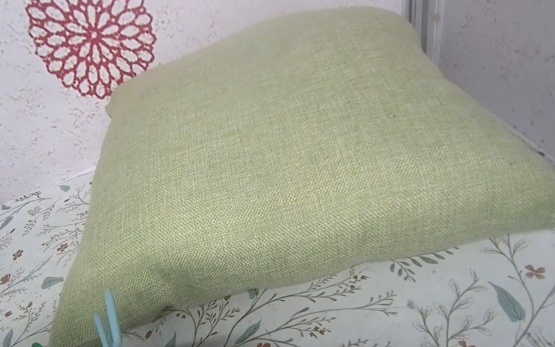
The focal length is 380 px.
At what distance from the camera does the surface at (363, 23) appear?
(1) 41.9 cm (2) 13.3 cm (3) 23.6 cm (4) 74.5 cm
(1)
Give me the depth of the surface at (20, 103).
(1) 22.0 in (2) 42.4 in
(1)
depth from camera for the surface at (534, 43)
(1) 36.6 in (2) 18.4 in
(2)
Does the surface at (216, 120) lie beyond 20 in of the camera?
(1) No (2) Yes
(1)
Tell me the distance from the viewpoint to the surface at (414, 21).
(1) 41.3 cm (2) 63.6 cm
(2)
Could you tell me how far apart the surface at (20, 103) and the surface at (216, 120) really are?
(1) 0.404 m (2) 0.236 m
(1)
